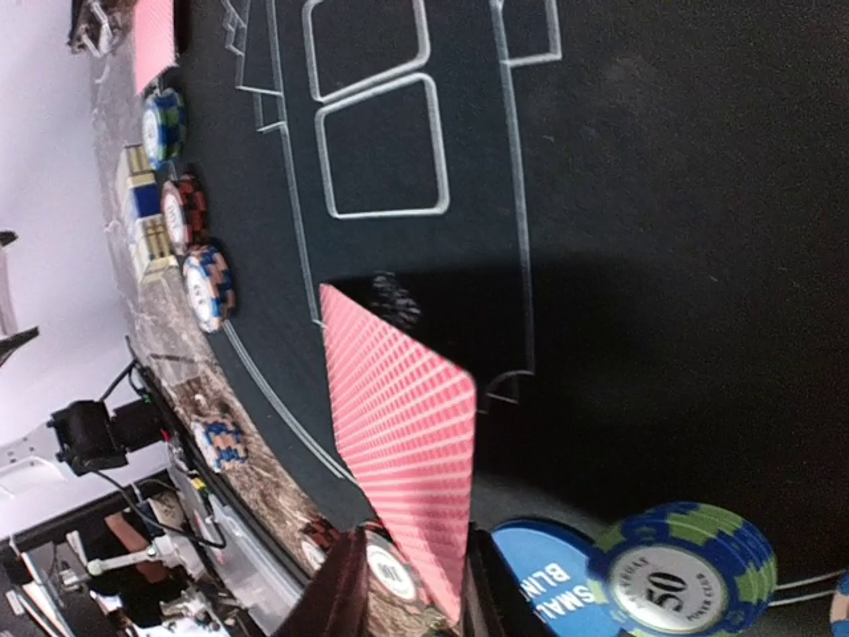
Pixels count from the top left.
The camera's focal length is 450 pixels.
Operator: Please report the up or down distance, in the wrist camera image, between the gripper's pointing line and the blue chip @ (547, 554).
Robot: 1.3 cm down
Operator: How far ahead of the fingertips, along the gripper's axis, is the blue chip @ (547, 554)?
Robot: 0.6 cm
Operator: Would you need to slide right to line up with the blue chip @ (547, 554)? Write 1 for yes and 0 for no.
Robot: 1
